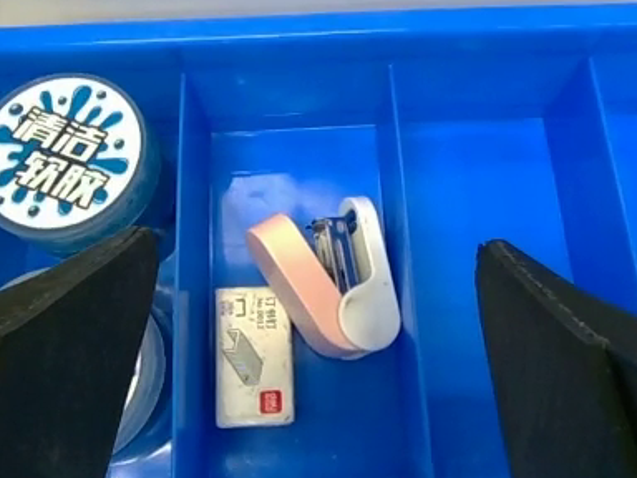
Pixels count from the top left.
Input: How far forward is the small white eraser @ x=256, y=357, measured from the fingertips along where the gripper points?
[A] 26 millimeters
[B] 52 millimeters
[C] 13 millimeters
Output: A
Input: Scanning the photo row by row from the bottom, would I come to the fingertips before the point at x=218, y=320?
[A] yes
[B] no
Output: B
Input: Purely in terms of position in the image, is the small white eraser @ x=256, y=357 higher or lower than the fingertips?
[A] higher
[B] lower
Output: B
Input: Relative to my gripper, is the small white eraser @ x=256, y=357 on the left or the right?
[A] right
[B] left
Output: B
